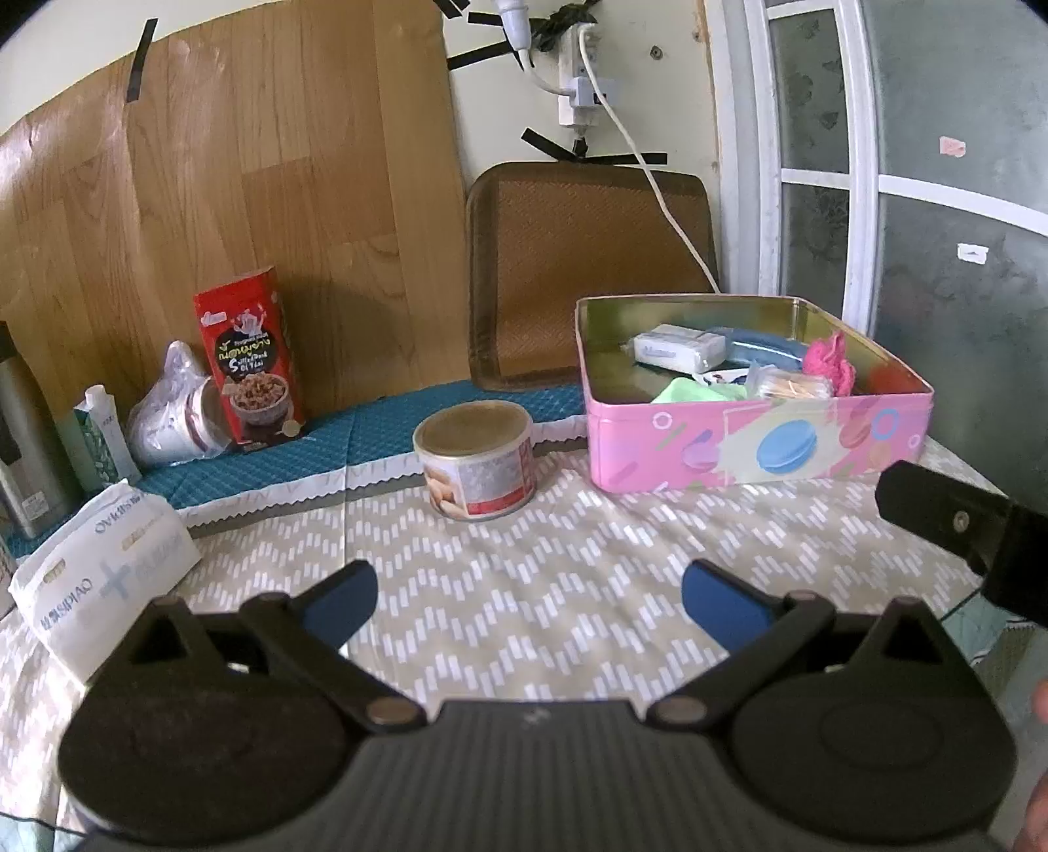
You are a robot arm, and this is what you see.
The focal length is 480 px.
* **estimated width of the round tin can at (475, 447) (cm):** 8
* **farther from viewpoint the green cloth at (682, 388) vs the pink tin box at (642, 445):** green cloth
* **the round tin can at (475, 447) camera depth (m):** 0.32
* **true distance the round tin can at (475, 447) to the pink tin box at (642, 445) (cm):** 11
